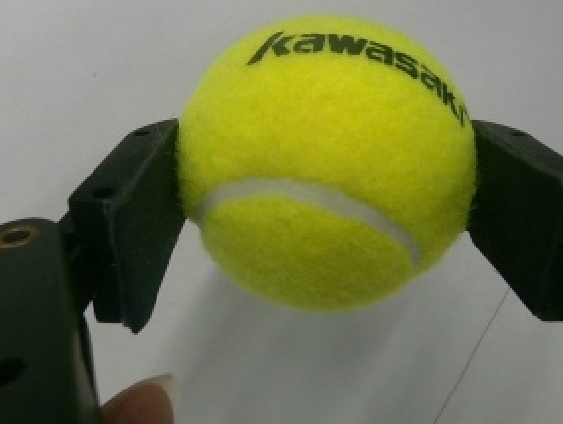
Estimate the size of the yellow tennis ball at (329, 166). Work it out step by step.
True size ≈ 6.6 cm
Opposite edges: (258, 30), (395, 290)
Size in the image = sqrt((395 - 258)^2 + (290 - 30)^2) = 294 px
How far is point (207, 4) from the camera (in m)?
0.194
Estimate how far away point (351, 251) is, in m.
0.088
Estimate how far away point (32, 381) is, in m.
0.049
